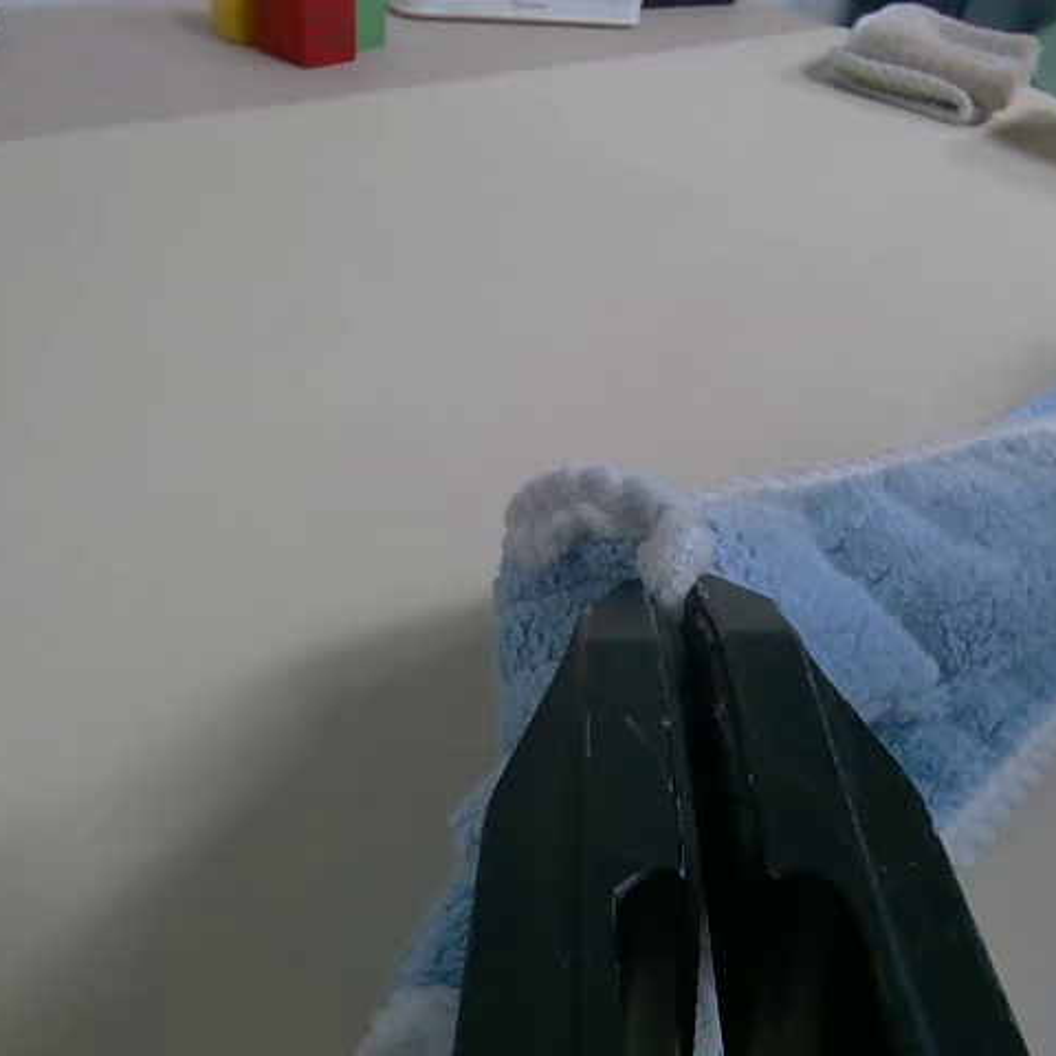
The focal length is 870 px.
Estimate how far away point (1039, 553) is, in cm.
17.0
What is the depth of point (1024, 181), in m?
0.515
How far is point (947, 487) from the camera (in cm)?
17.3
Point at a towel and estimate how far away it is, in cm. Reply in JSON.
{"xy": [907, 56], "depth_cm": 59.1}
